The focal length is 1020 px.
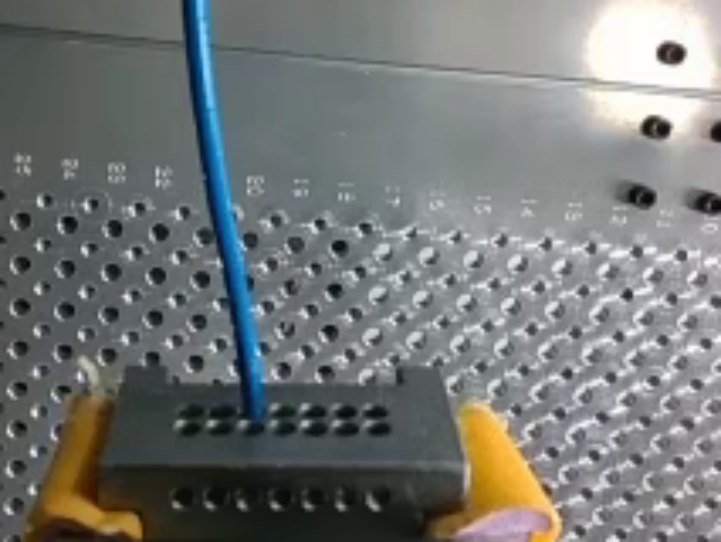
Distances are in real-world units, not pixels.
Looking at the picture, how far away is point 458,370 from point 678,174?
12.7cm

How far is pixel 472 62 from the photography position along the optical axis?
0.43 metres

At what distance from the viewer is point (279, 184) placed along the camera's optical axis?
439mm

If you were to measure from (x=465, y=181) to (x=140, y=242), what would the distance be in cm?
14.4

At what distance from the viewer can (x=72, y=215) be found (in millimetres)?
434

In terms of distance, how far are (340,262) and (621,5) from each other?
6.17 inches

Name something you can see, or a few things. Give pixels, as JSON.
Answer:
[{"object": "grey connector", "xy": [286, 452]}, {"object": "blue cable", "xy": [211, 110]}]

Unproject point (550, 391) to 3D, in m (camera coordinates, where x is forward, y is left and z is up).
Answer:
(0.479, -0.087, -0.056)

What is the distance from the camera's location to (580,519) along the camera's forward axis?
0.50 metres

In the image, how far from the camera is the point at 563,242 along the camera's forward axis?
459 millimetres

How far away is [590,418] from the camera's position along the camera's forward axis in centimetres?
48.5

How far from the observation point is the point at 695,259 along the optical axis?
46.7cm

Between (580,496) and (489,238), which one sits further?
(580,496)

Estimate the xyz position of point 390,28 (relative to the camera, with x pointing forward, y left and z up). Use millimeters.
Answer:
(425, -12, 100)

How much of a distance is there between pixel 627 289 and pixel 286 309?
0.15m

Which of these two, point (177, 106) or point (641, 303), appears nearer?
point (177, 106)

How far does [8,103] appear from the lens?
0.42 m

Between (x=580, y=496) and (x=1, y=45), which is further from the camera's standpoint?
(x=580, y=496)
